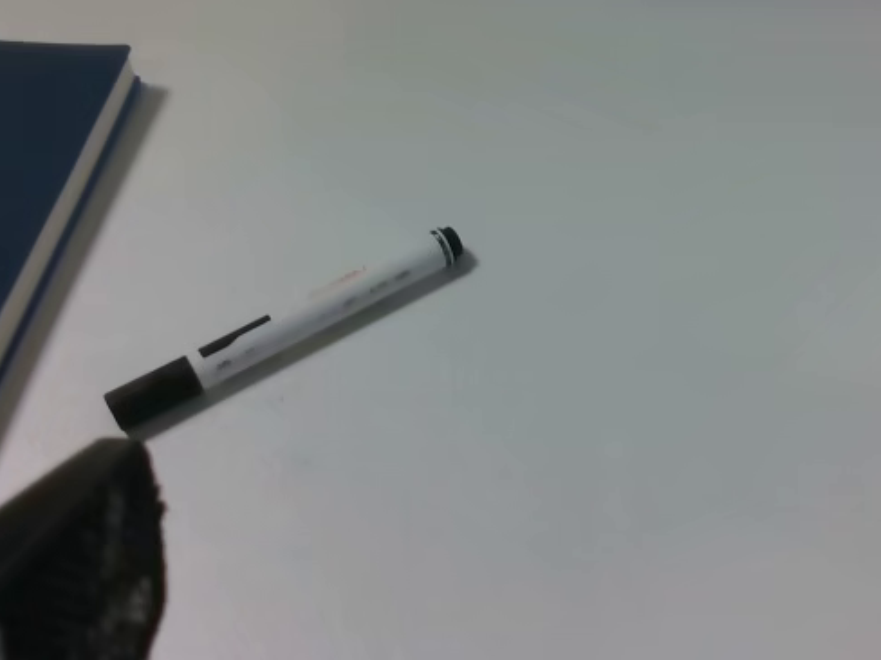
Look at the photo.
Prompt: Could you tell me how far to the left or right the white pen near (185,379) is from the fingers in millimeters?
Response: 133 millimeters to the left

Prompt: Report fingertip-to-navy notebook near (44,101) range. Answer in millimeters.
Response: 427 millimeters

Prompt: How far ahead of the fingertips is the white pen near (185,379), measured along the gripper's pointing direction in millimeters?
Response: 251 millimeters

